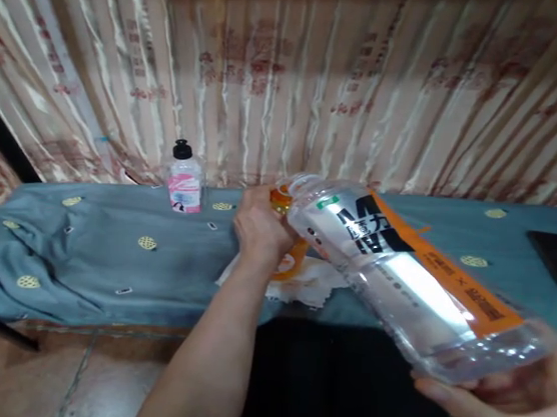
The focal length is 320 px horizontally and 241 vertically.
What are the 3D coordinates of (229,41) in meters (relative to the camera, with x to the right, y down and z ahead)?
(-0.124, -0.557, 0.770)

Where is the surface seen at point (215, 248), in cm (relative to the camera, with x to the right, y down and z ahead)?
(-11.8, 9.7, 58.5)

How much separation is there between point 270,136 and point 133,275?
2.313 ft

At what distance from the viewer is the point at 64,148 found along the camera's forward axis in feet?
3.808

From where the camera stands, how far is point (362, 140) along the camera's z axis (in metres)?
1.044

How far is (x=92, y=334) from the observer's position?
819 millimetres

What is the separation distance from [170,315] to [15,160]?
1.820 ft

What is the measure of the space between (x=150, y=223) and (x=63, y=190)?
0.245 metres

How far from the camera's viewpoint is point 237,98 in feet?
2.938

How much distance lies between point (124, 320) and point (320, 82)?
33.83 inches

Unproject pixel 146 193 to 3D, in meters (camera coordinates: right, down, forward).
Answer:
(-0.287, -0.043, 0.653)

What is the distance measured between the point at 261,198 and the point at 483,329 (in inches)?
9.52

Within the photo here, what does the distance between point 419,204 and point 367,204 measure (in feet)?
1.753

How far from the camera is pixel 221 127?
978mm

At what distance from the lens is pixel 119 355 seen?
78.6 cm

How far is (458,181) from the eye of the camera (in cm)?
119.1

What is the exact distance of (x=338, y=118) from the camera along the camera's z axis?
960 mm

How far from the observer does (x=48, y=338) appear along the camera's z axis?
0.789 metres
